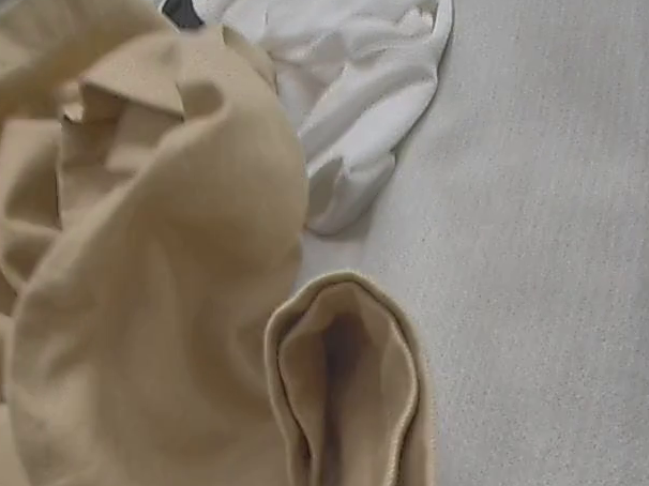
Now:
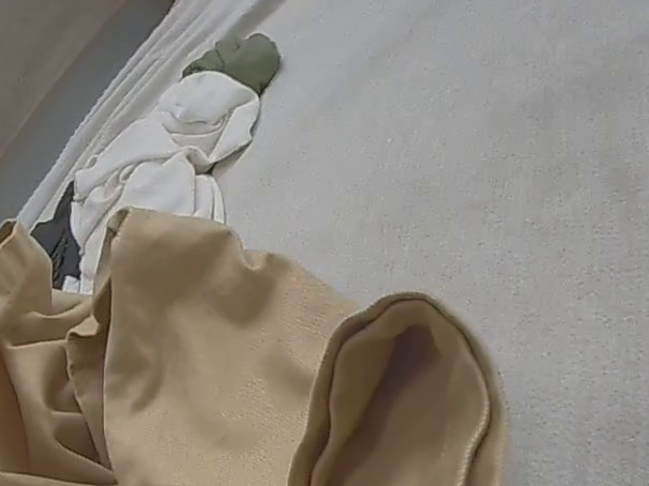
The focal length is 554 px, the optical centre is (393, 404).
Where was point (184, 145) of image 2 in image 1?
out of view
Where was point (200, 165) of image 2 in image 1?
out of view
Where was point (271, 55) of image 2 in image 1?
out of view
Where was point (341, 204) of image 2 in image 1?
out of view
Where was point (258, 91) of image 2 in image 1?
out of view
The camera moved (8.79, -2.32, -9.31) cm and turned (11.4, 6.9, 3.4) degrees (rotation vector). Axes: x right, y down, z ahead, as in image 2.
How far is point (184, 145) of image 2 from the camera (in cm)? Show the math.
In image 1: out of view, so can't triangulate
Depth ≈ 34.2 cm
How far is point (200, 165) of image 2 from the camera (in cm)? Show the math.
In image 1: out of view, so can't triangulate
Depth ≈ 34.0 cm
